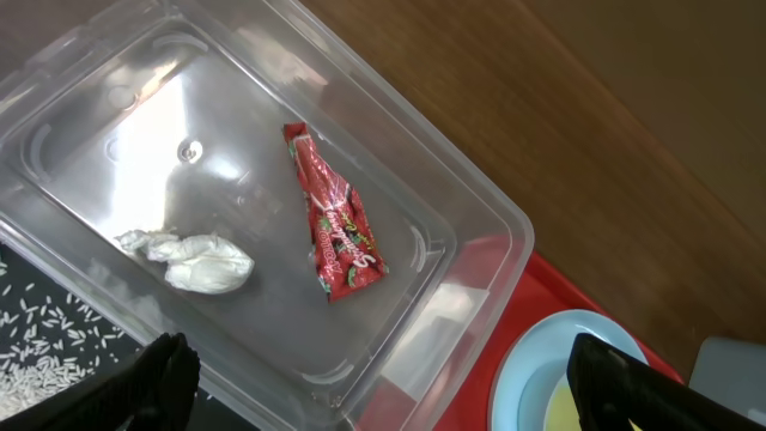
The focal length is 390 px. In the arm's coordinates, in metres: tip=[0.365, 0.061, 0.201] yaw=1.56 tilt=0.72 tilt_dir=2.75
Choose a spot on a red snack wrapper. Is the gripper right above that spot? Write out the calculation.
Red snack wrapper: pixel (338, 222)
Where the gripper would land: (294, 315)
Gap right in the image: about 0.027 m
Gap up in the image: about 0.070 m
Image right, in the arm's axes = (cos(yaw), sin(yaw)) = (cos(1.56), sin(1.56)) = (0.011, 1.000)
Image up, in the arm's axes = (-sin(yaw), cos(yaw)) = (-1.000, 0.011)
Move = gap right * image right + gap up * image up = 0.027 * (0.011, 1.000) + 0.070 * (-1.000, 0.011) = (-0.070, 0.028) m
Goal = tip + move = (0.365, 0.061) + (-0.070, 0.028) = (0.295, 0.089) m
Length of the move = sqrt((-0.070)^2 + 0.028^2) = 0.075 m
Lined up (within 0.02 m)? 0.075 >= 0.02, so no
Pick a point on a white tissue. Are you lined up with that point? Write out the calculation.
White tissue: pixel (192, 260)
Where the gripper would land: (294, 315)
Gap right in the image: about -0.069 m
Gap up in the image: about 0.036 m
Image right, in the arm's axes = (cos(yaw), sin(yaw)) = (cos(1.56), sin(1.56)) = (0.011, 1.000)
Image up, in the arm's axes = (-sin(yaw), cos(yaw)) = (-1.000, 0.011)
Move = gap right * image right + gap up * image up = -0.069 * (0.011, 1.000) + 0.036 * (-1.000, 0.011) = (-0.037, -0.069) m
Goal = tip + move = (0.365, 0.061) + (-0.037, -0.069) = (0.328, -0.008) m
Length of the move = sqrt((-0.037)^2 + (-0.069)^2) = 0.078 m
Lined up (within 0.02 m)? 0.078 >= 0.02, so no
